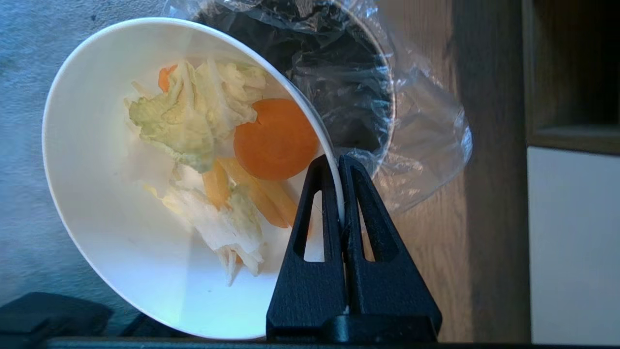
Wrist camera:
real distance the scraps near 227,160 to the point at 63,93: 0.072 meters.
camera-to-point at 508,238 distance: 0.565 meters.
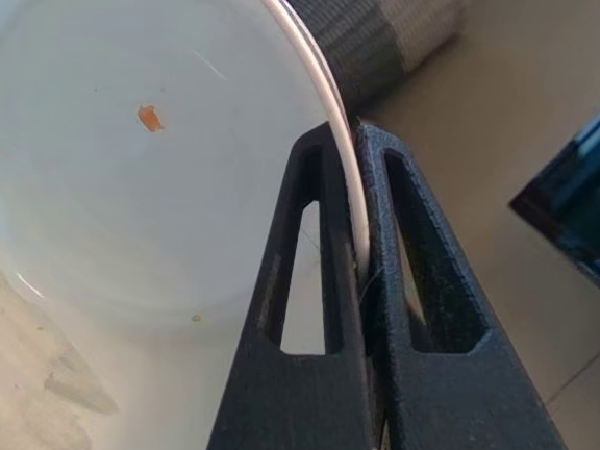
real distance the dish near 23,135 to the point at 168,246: 0.046 meters.
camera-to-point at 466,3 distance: 0.994 meters.
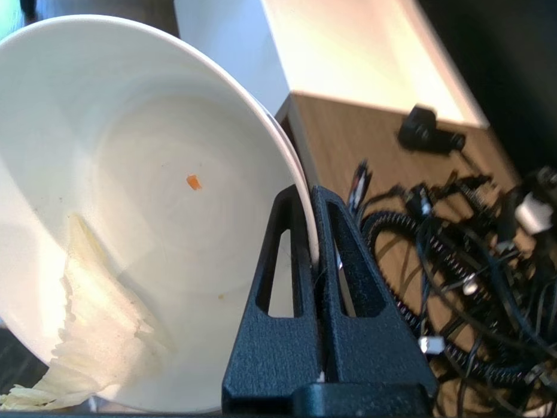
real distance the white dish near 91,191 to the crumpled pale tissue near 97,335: 0.064 meters.
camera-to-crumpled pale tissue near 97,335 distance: 0.169 meters.
